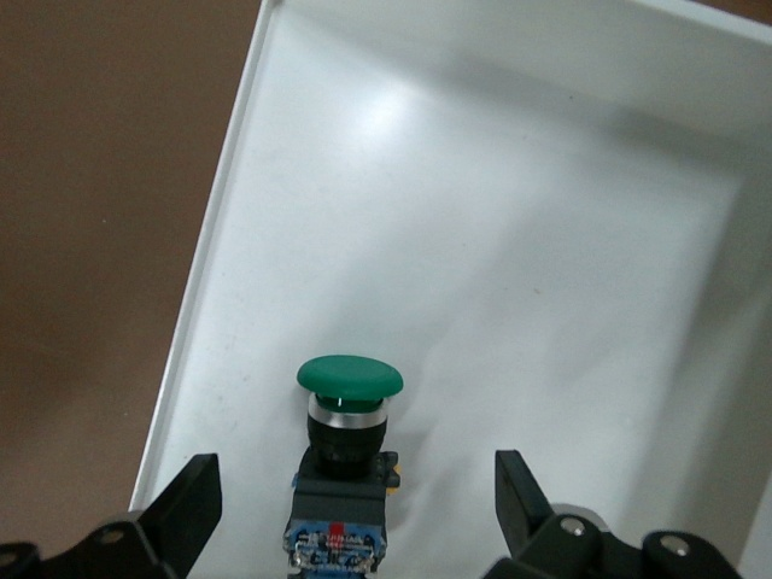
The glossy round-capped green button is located 3 cm from the end effector's fingertips.
